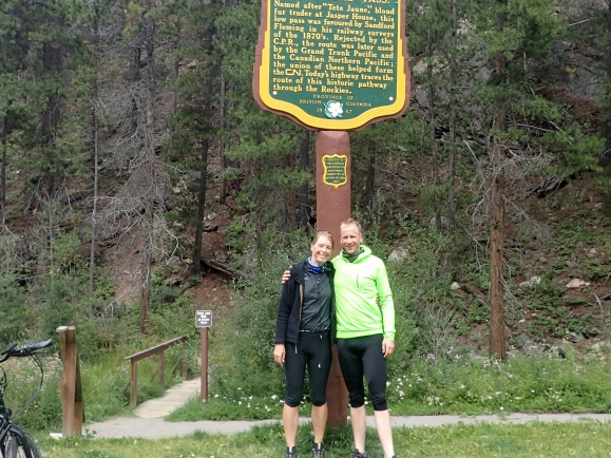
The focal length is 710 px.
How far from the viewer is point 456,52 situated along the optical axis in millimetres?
17598

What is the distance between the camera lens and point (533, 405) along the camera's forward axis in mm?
7443

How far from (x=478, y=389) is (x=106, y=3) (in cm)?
1812

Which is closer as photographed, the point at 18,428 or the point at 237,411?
the point at 18,428

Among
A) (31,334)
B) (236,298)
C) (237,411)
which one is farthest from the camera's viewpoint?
(31,334)

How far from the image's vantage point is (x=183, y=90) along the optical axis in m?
22.1

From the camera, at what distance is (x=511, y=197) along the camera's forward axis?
19.7 meters

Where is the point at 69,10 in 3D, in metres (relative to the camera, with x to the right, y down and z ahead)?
(-6.90, -6.40, 20.98)

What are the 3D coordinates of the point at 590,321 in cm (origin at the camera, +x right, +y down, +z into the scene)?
(704, 228, 1733)

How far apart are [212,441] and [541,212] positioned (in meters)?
17.2

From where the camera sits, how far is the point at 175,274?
2288cm

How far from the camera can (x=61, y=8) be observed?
2219cm

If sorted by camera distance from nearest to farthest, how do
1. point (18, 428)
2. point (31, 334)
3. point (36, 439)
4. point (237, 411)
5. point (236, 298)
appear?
1. point (18, 428)
2. point (36, 439)
3. point (237, 411)
4. point (236, 298)
5. point (31, 334)

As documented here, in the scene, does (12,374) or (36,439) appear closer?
(36,439)

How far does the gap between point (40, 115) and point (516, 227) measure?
51.9 ft

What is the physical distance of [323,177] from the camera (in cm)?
635

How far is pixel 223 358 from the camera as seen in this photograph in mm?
9786

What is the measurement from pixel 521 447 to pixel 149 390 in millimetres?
6647

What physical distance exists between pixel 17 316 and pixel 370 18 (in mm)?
12358

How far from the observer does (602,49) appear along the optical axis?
22602 millimetres

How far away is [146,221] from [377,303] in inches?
611

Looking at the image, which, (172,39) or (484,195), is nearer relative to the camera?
(484,195)

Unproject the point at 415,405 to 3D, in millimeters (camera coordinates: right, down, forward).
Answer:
(1180, 1897, 7594)
